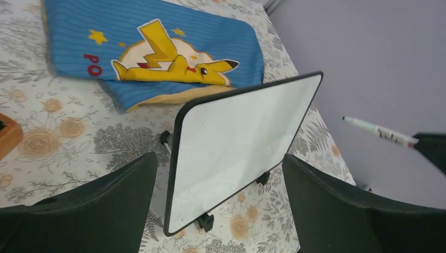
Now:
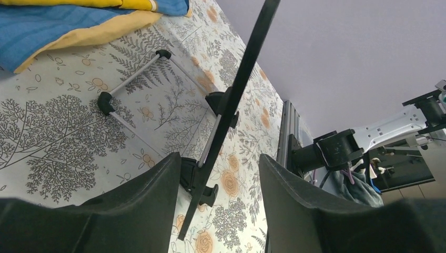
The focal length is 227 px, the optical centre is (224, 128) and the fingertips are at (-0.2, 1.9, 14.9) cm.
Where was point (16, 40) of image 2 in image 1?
[131, 97]
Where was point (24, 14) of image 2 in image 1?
[143, 85]
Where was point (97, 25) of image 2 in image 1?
[177, 93]
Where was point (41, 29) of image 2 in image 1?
[146, 93]
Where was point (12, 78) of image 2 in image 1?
[125, 114]
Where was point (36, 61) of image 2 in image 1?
[140, 108]
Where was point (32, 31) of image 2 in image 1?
[141, 94]
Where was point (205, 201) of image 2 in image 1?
[205, 226]
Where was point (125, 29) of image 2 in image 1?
[193, 96]
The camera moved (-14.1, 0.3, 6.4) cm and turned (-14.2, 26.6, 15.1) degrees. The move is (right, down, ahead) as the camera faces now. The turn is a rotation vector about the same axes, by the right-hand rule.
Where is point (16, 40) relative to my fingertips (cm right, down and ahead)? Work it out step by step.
In image 1: (131, 97)
Lens distortion: small
Corrected for the turn = (131, 97) rotated by (14.2, -26.6, -15.1) degrees = (-68, 67)
Parallax in x = -68 - 16 = -84 px
Pixels from centre = -68 - 224 = -292 px
Depth = (focal length * move right - pixels from centre * move ahead) / parallax = (227 * (-14.1) - (-292) * 6.4) / (-84) = (-3200.7 - (-1868.8)) / (-84) = -1331.9 / (-84) = 15.9 cm
Right of the camera: about -14.8 cm
Down from the camera: about -6.2 cm
From the fingertips = (right, down, depth) - fingertips = (-14.8, -6.2, 15.9) - (-0.2, 1.9, 14.9) = (-14.6, -8.1, 1.0) cm
Between the fingers? no
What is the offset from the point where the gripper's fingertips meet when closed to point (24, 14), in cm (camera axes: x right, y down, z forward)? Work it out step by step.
In image 1: (143, 85)
Lens distortion: small
Corrected for the turn = (143, 85) rotated by (14.2, -26.6, -15.1) degrees = (-54, 45)
Parallax in x = -54 - 24 = -78 px
Pixels from centre = -54 - 224 = -278 px
Depth = (focal length * move right - pixels from centre * move ahead) / parallax = (227 * (-14.1) - (-278) * 6.4) / (-78) = (-3200.7 - (-1779.2)) / (-78) = -1421.5 / (-78) = 18.2 cm
Right of the camera: about -16.2 cm
Down from the camera: about -9.3 cm
From the fingertips = (right, down, depth) - fingertips = (-16.2, -9.3, 18.2) - (-0.2, 1.9, 14.9) = (-16.0, -11.2, 3.3) cm
Between the fingers? no
